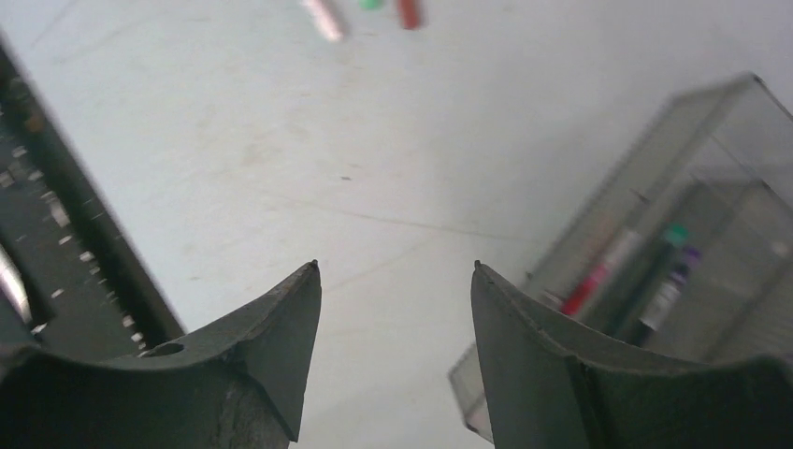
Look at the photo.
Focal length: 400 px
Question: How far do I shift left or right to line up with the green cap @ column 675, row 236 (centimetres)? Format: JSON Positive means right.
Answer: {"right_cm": 18.4}

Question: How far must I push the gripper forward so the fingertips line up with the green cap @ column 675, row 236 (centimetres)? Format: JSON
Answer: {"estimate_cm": 7.9}

